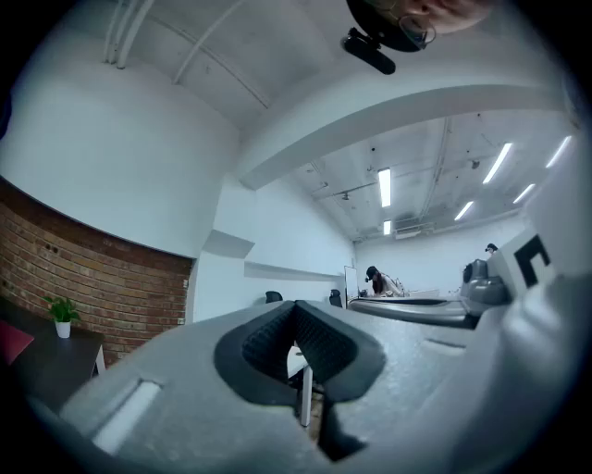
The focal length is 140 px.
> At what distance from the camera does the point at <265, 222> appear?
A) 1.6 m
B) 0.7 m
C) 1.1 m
A
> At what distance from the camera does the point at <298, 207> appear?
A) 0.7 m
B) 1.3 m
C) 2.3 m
C
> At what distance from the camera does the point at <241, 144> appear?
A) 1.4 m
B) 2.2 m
A
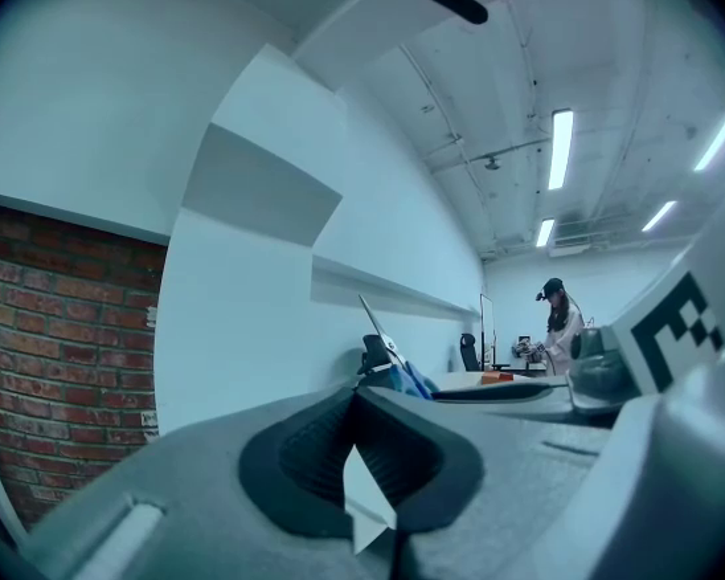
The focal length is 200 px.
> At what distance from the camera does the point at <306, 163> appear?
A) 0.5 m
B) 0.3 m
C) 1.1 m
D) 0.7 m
A
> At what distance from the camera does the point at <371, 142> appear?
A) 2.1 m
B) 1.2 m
B
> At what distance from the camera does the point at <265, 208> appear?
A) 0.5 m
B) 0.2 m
A
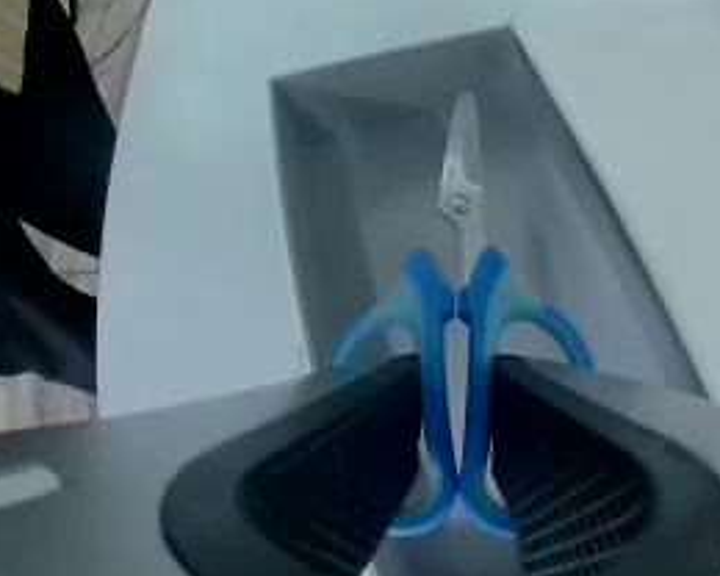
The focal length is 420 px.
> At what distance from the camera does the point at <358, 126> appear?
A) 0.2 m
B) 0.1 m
A
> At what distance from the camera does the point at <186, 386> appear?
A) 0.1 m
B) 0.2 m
B
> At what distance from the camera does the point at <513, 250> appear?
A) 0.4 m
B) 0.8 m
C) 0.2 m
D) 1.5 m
C
